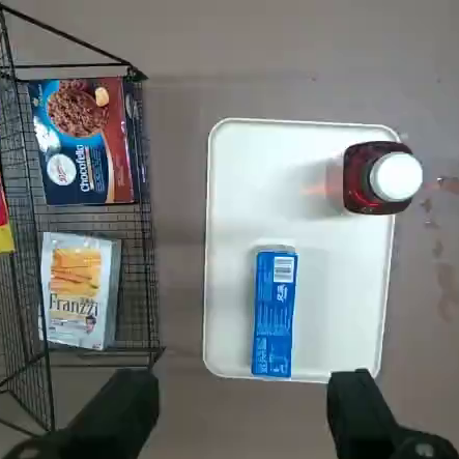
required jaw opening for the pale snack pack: 10.0 cm
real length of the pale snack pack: 15.7 cm
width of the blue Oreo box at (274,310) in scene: 5.4 cm
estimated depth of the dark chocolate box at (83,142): 50.6 cm
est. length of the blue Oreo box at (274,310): 17.9 cm
